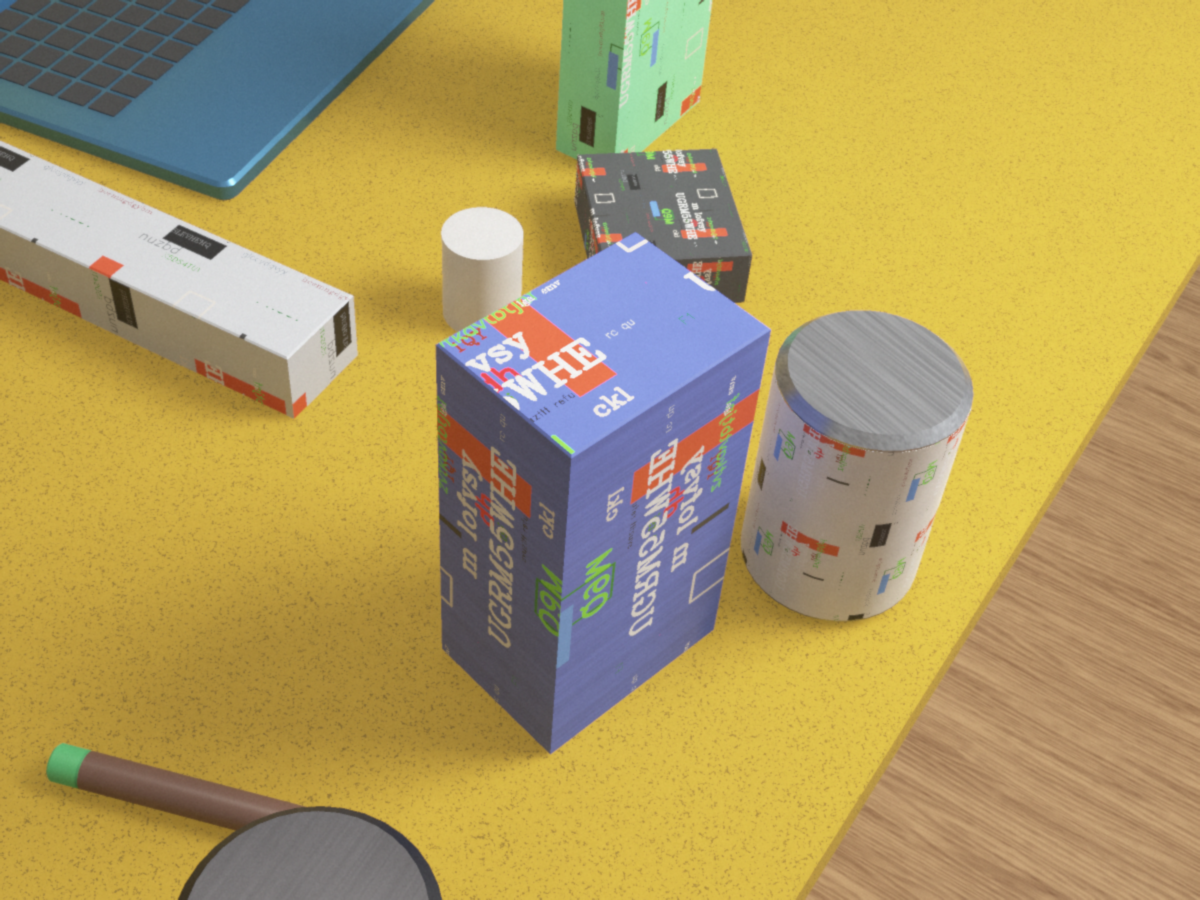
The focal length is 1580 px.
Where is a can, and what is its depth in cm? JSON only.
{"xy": [852, 462], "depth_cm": 56.9}
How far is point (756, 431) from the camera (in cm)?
71.2
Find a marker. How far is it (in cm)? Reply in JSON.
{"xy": [159, 788], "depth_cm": 55.6}
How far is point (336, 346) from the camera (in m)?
0.707
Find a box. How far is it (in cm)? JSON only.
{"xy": [666, 211], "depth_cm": 76.5}
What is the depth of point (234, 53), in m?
0.868
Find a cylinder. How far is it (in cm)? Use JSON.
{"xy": [480, 264], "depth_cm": 71.0}
